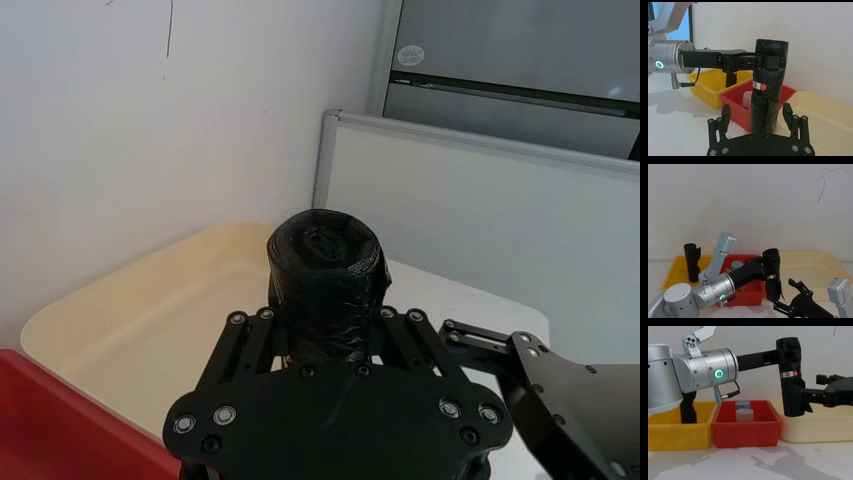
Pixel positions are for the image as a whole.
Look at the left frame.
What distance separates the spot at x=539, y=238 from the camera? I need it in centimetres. Roughly 74.8 cm.
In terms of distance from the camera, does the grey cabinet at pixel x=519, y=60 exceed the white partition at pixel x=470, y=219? yes
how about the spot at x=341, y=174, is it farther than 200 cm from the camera no
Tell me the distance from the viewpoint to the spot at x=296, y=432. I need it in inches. Around 4.0 in.
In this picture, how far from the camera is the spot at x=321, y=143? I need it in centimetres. Estimated at 85.0 cm.
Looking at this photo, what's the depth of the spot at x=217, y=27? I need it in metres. Around 0.481 m.
